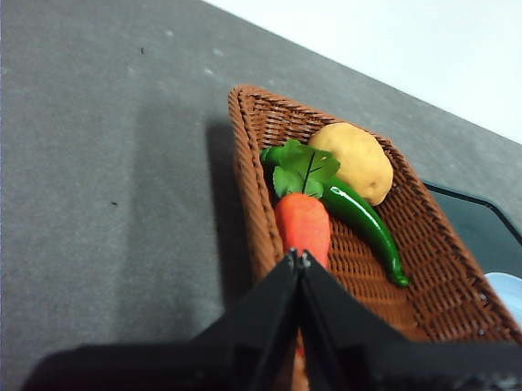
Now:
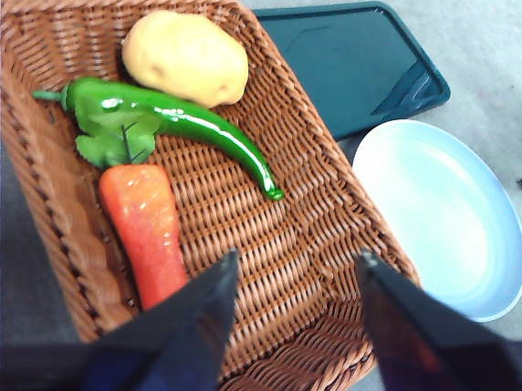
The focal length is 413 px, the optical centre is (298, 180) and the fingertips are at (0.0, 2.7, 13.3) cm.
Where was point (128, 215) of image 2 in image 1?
[298, 223]
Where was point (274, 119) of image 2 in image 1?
[407, 224]
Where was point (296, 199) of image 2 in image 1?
[420, 292]
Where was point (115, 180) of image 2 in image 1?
[293, 200]
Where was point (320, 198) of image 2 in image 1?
[447, 292]
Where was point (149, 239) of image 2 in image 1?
[309, 244]
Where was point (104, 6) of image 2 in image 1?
[306, 113]
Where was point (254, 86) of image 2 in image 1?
[392, 199]
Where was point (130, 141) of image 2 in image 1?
[308, 182]
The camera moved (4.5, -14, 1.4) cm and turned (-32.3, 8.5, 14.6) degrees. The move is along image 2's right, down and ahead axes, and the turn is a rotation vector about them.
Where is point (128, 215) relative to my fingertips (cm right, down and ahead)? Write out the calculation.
Same point in image 1: (298, 223)
Lens distortion: small
Corrected for the turn = (298, 223) rotated by (32.3, -8.5, -14.6) degrees = (211, -16)
Parallax in y = -16 - 215 = -231 px
Pixels from centre = -16 - 180 = -196 px
Depth = (focal length · move down - pixels from centre · move ahead) / parallax = (413 · (-14) - (-196) · 1.4) / (-231) = (-5782 - (-274.4)) / (-231) = -5507.6 / (-231) = 23.8 cm
Right of the camera = (x - centre x) · depth / focal length = (128 - 298) · 23.8 / 413 = -9.8 cm
Down from the camera = (y - centre y) · depth / focal length = (215 - 180) · 23.8 / 413 = 2.0 cm
From the fingertips = (right, down, depth) - fingertips = (-9.8, 2.0, 23.8) - (0.0, 2.7, 13.3) = (-9.8, -0.7, 10.5) cm
Would the fingertips close on that exact spot? no
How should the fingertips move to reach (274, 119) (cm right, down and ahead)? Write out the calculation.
Same point in image 1: (407, 224)
Lens distortion: small
Corrected for the turn = (407, 224) rotated by (32.3, -8.5, -14.6) degrees = (328, -44)
Parallax in y = -44 - 119 = -163 px
Pixels from centre = -44 - 180 = -224 px
Depth = (focal length · move down - pixels from centre · move ahead) / parallax = (413 · (-14) - (-224) · 1.4) / (-163) = (-5782 - (-313.6)) / (-163) = -5468.4 / (-163) = 33.5 cm
Right of the camera = (x - centre x) · depth / focal length = (274 - 298) · 33.5 / 413 = -1.9 cm
Down from the camera = (y - centre y) · depth / focal length = (119 - 180) · 33.5 / 413 = -4.9 cm
From the fingertips = (right, down, depth) - fingertips = (-1.9, -4.9, 33.5) - (0.0, 2.7, 13.3) = (-1.9, -7.6, 20.2) cm
Would the fingertips close on that exact spot? no
